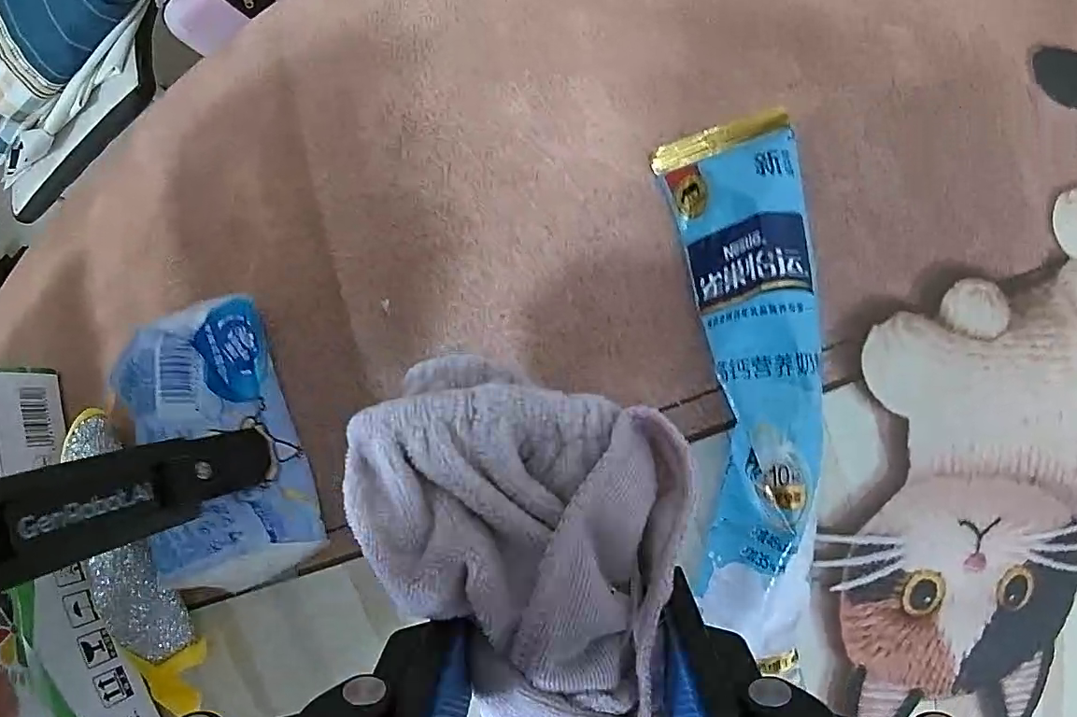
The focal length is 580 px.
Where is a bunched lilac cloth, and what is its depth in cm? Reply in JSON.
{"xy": [532, 511], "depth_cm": 10.0}
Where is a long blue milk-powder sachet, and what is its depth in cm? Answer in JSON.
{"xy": [757, 399], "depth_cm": 17.7}
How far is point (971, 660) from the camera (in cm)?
19.3
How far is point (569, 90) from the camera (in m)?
0.209
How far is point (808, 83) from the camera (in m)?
0.191
